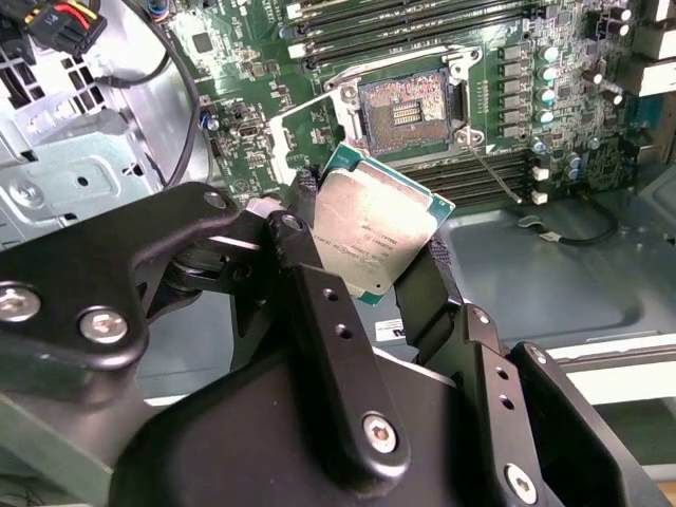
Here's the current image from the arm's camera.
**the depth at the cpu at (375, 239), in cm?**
Measured from the camera, the cpu at (375, 239) is 14.8 cm away.

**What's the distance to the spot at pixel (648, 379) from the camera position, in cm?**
The distance between the lens and the spot at pixel (648, 379) is 21.3 cm.

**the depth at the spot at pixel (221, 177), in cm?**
Measured from the camera, the spot at pixel (221, 177) is 33.7 cm away.

